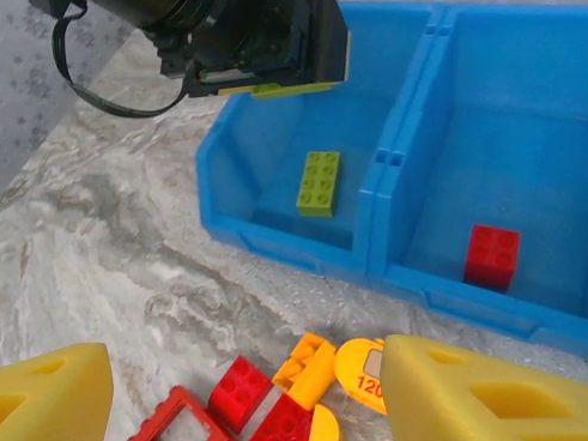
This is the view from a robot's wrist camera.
[request] Say whether the arm needs to shift left or right to align with the bright blue bin seen at <476, 114>.
[reply] right
